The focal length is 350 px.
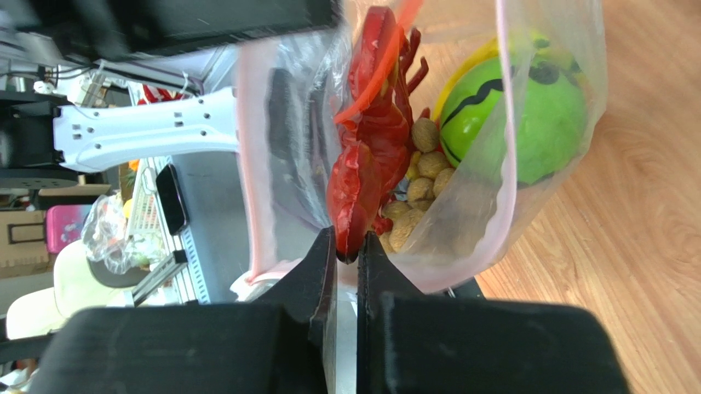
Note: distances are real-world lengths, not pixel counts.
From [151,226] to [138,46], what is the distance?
3.057 ft

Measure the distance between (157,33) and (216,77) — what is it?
23.76 inches

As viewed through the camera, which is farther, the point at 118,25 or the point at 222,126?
the point at 222,126

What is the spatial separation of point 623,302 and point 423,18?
35.0 centimetres

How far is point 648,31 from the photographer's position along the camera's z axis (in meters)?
0.285

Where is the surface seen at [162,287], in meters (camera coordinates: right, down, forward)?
(-0.426, 0.213, 0.814)

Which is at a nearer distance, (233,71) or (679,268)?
(679,268)

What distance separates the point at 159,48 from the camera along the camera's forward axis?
0.134 m

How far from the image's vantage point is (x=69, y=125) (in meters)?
0.356

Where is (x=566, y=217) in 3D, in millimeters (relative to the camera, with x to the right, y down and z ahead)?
(201, 20, 321)

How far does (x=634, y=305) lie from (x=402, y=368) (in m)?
0.356

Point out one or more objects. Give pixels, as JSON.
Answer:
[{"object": "green striped ball", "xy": [526, 123]}, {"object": "red lobster toy", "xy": [367, 140]}]

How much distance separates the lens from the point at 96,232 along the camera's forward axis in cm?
119.0

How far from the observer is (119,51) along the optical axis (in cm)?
12.8

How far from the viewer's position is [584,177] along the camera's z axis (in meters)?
0.312

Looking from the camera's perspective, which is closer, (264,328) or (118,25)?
(264,328)

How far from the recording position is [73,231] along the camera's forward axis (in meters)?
2.854

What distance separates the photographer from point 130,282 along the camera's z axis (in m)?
1.162
